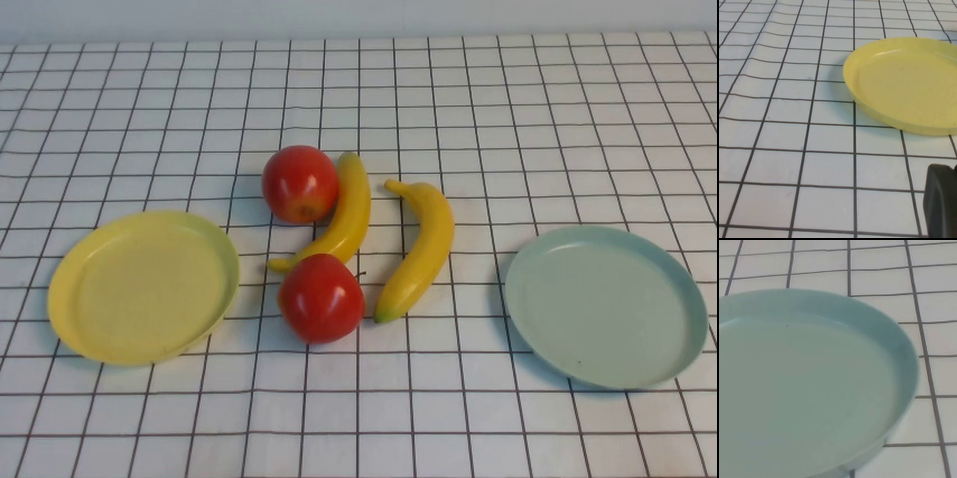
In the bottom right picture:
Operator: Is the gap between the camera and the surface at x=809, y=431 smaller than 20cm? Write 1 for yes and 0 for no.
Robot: 0
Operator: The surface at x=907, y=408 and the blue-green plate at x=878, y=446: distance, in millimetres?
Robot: Around 30mm.
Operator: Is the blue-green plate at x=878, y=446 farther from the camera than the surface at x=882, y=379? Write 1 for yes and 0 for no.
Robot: 0
